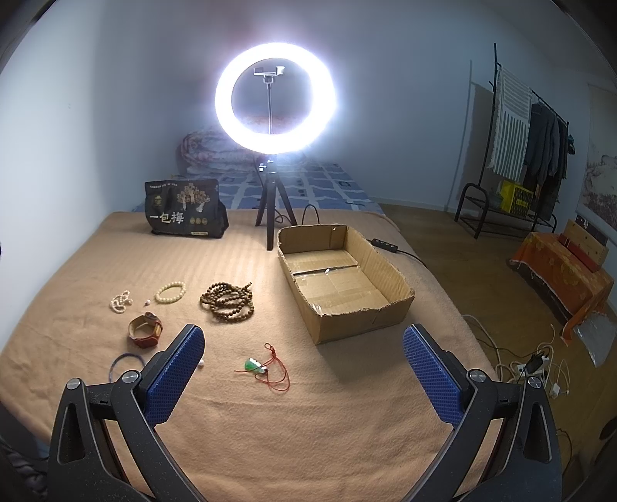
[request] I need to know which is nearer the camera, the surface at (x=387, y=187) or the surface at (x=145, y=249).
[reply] the surface at (x=145, y=249)
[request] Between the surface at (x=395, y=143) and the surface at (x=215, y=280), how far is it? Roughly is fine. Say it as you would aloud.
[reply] one thousand seven hundred eighty-eight millimetres
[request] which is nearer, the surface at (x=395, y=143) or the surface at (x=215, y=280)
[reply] the surface at (x=215, y=280)
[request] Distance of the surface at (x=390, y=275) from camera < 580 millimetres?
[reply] yes
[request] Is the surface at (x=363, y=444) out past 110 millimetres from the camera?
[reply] yes
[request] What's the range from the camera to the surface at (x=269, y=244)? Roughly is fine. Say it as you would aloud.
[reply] five hundred fifty-seven millimetres
